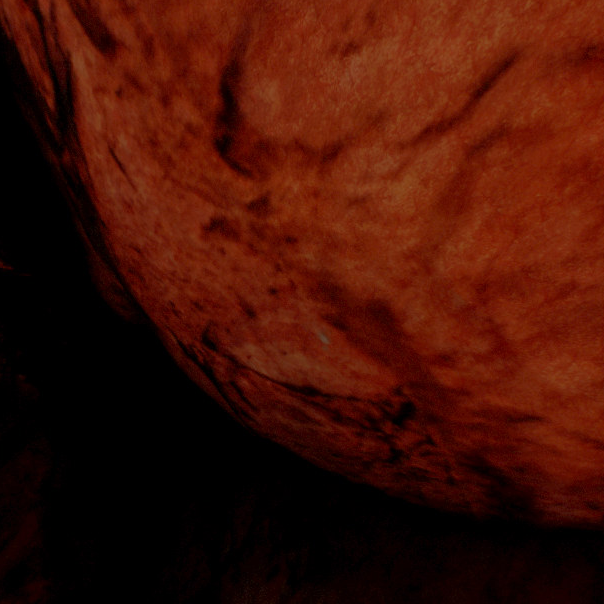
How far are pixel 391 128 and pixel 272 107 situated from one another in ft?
2.77

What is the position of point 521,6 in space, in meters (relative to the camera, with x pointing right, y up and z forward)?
(0.96, 1.30, 1.42)

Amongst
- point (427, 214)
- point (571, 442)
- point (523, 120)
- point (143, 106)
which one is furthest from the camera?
point (143, 106)

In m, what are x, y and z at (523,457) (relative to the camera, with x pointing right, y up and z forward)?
(1.70, -1.20, 2.41)

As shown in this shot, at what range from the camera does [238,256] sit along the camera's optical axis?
3229 millimetres

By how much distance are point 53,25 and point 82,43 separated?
47cm

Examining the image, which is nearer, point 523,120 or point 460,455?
point 523,120

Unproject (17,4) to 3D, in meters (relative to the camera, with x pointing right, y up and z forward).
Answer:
(-2.95, 3.08, 3.43)

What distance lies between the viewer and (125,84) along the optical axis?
298 cm

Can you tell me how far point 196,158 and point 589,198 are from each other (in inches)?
110

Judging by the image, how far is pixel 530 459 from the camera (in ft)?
7.83

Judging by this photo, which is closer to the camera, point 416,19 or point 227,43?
point 416,19

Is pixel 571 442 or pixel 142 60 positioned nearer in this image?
pixel 571 442

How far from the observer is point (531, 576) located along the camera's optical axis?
3.04 meters

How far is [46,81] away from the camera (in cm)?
387

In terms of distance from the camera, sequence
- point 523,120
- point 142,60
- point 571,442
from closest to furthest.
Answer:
point 523,120 → point 571,442 → point 142,60

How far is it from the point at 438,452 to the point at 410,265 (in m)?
1.95

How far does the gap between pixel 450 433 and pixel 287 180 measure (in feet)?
8.04

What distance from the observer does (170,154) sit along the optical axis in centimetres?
308

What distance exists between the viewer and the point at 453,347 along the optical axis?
2.24m

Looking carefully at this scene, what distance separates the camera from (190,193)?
3.19 m

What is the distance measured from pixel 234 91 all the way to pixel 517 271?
221cm

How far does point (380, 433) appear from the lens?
129 inches
